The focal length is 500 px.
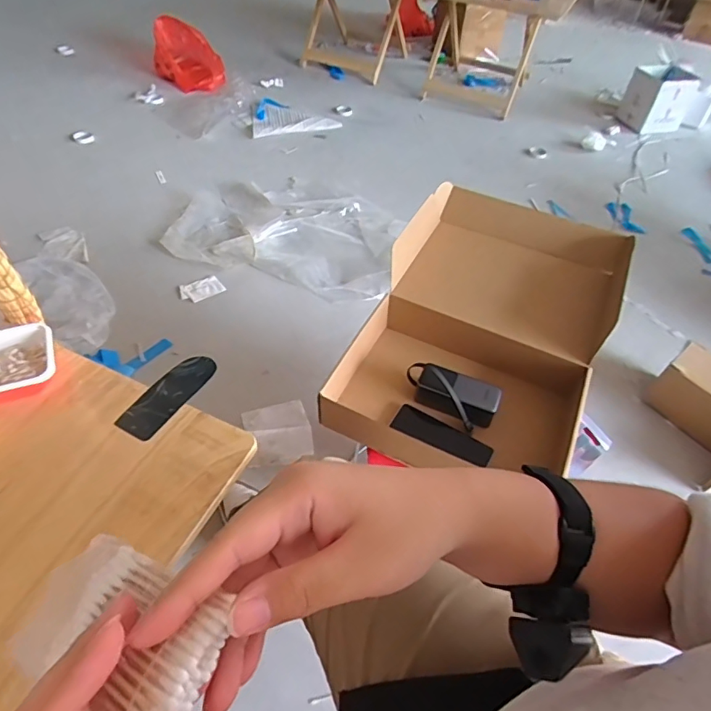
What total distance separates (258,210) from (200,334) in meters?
0.679

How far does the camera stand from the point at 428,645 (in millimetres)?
473

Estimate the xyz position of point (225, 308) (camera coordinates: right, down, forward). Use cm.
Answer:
(-42.7, -15.5, 162.8)

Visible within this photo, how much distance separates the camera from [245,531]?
217 mm

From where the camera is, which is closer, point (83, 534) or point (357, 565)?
point (357, 565)

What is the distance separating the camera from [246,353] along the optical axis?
57.80 inches

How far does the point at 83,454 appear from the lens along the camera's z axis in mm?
661

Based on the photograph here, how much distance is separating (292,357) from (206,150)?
4.611 feet

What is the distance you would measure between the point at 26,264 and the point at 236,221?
74.7 centimetres

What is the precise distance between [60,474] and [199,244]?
135.4cm

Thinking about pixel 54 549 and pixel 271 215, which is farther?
pixel 271 215

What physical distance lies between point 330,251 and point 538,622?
1635mm

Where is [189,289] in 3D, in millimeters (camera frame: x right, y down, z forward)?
(-563, -225, 1677)

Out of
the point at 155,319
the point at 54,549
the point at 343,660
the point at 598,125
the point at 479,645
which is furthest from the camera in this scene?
the point at 598,125

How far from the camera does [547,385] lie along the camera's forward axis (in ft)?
2.837

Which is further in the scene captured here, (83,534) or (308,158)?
(308,158)

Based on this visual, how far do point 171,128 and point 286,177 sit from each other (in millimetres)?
839

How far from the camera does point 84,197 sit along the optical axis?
215.9 centimetres

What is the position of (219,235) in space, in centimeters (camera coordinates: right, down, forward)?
(-51.9, -45.8, 189.0)

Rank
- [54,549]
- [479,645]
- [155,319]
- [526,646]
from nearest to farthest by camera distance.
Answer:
[526,646]
[479,645]
[54,549]
[155,319]

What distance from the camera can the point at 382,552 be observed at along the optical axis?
9.14 inches

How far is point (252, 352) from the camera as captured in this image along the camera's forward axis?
147.8 cm

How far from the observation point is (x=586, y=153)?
2071 mm
